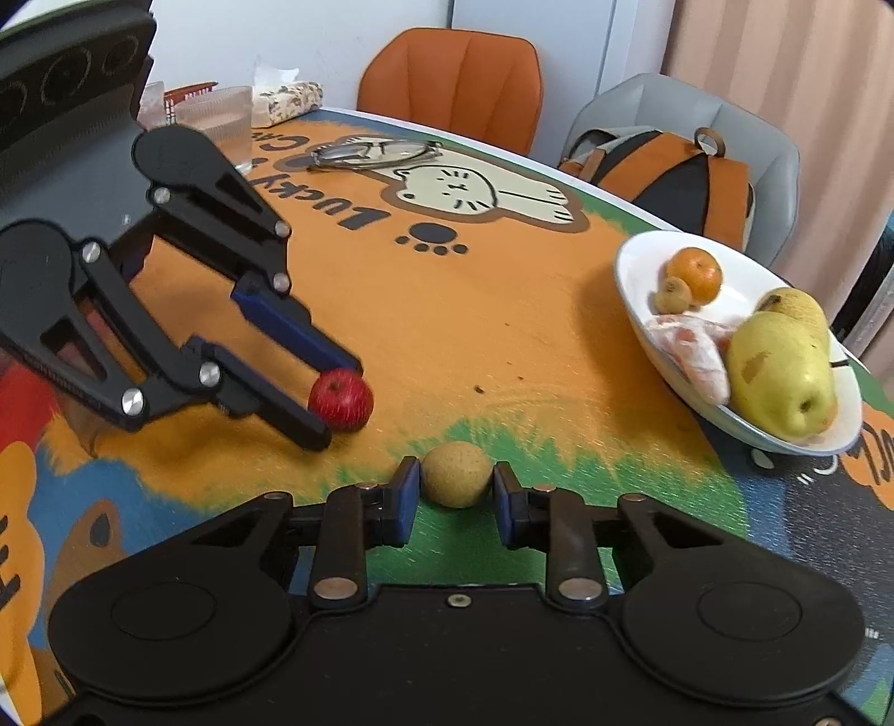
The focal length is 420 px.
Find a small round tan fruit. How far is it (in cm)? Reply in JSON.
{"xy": [457, 475], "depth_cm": 13.9}
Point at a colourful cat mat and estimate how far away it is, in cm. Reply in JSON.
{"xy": [447, 312], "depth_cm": 24.6}
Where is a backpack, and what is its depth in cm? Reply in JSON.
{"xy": [670, 178], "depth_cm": 56.3}
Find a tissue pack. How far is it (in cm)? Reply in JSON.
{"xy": [285, 100], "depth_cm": 50.5}
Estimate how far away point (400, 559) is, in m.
0.146
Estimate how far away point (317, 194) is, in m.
0.345
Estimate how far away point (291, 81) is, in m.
0.548
